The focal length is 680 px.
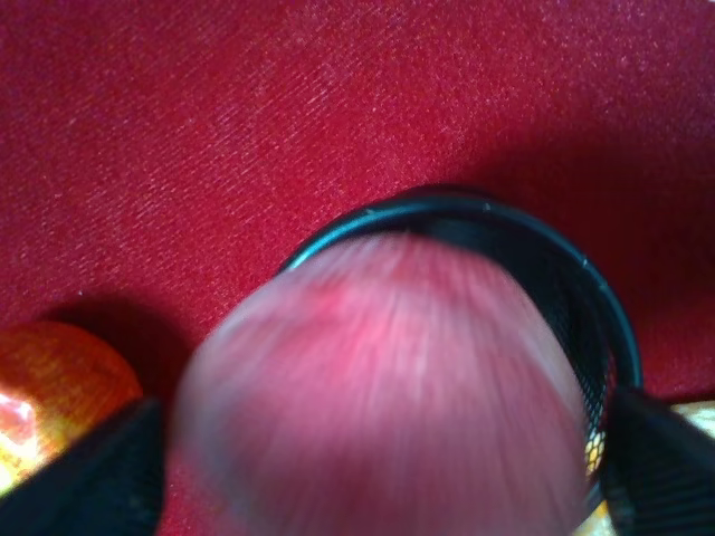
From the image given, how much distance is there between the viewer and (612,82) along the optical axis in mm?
232

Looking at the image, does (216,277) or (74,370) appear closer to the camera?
(74,370)

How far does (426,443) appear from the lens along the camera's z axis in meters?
0.108

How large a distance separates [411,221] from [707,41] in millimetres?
137

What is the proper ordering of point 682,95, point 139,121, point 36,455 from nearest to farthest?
point 36,455 < point 682,95 < point 139,121

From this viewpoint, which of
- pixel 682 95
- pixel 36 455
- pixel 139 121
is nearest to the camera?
pixel 36 455

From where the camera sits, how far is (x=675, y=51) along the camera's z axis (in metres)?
0.228

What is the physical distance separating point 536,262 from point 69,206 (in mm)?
183

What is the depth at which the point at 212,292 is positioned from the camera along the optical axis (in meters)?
0.264

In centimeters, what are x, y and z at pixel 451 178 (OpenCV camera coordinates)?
(3.4, -3.1, 24.3)

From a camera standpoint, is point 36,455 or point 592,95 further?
point 592,95

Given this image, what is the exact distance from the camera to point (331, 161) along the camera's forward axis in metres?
0.248

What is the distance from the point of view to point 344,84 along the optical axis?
0.242 m

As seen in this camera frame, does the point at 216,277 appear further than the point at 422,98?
Yes

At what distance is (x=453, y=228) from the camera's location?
0.171 metres

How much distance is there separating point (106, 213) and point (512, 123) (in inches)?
6.11

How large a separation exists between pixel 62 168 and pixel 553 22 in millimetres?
187

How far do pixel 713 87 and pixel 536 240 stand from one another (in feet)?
0.361

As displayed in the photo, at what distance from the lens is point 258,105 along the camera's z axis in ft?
0.812

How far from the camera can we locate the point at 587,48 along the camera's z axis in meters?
0.231

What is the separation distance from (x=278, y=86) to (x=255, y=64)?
11mm

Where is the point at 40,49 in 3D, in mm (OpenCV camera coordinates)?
(-116, -79, 252)

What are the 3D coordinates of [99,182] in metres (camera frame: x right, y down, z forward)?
(-0.098, -0.032, 0.261)
